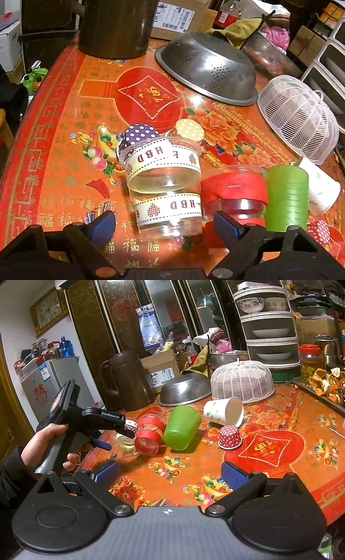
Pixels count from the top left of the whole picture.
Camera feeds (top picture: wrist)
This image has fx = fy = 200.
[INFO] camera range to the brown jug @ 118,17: 31.1 cm
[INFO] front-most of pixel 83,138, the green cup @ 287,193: the green cup @ 287,193
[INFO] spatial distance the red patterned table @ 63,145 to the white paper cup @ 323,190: 35.4 cm
